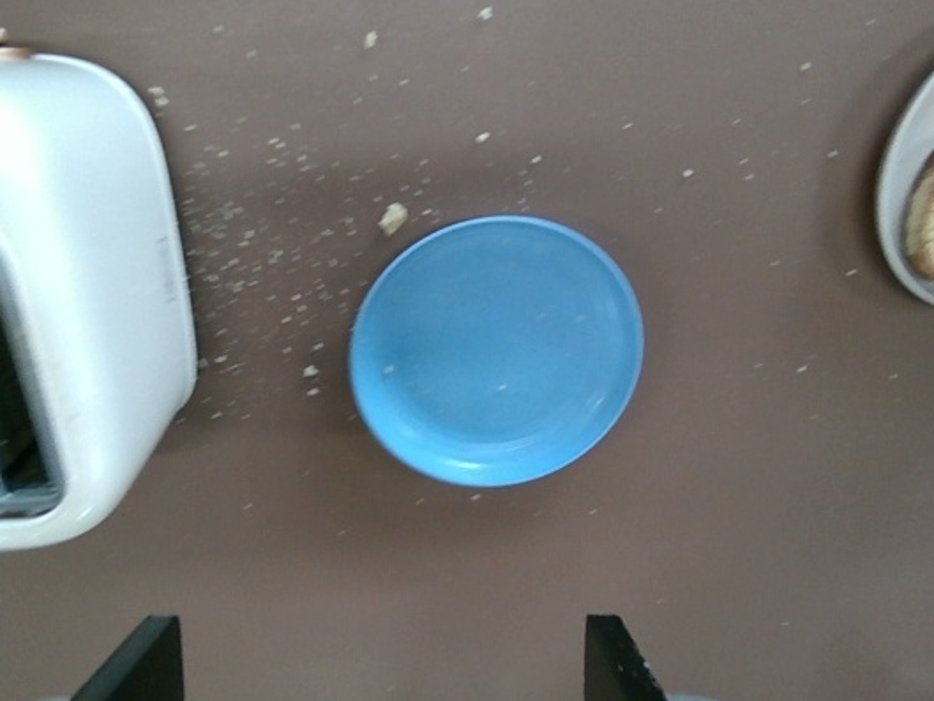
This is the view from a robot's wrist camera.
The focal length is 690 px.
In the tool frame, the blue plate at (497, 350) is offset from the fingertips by 57 millimeters right, 49 millimeters up and 318 millimeters forward.
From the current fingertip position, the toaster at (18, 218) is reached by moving 155 millimeters left, 114 millimeters up and 118 millimeters forward.
